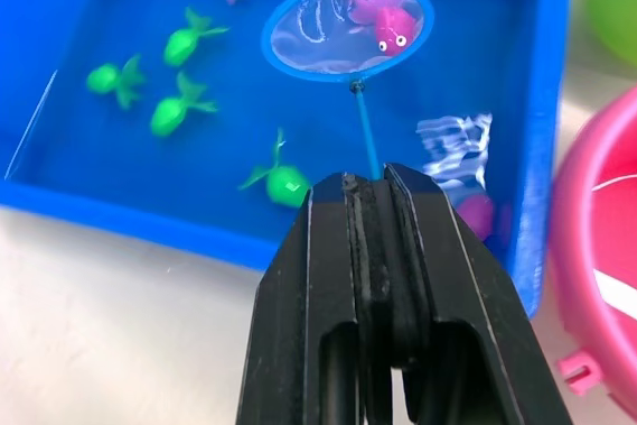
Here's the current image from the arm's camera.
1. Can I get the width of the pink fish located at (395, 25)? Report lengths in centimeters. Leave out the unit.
1.7
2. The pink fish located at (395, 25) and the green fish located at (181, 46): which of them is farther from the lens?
green fish
